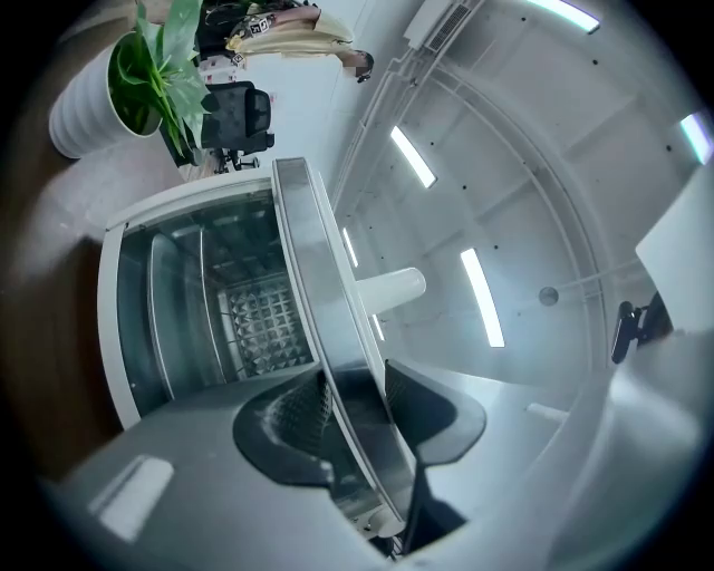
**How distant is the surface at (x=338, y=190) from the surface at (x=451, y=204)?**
About 2.77 meters.

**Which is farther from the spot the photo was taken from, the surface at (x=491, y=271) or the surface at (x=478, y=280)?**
The surface at (x=491, y=271).

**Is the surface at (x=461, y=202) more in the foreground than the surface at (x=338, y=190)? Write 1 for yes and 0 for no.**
1

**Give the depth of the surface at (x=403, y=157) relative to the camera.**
About 3.05 meters.

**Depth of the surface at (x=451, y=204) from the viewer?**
About 2.51 meters.

